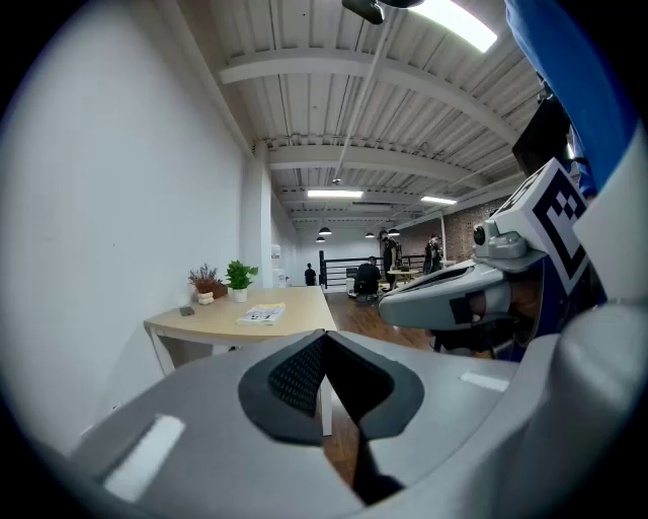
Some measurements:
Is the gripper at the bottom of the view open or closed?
Closed, with the tips together
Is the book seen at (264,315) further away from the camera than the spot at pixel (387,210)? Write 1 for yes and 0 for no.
0
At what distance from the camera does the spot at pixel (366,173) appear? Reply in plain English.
341 cm, roughly.
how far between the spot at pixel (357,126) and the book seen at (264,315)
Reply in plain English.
Around 281 cm, point to point.
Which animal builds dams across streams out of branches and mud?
Beavers build dams across streams out of branches and mud.
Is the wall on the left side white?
Yes
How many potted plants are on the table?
Two
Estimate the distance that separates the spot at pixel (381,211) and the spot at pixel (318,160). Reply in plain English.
Roughly 337 cm in a straight line.
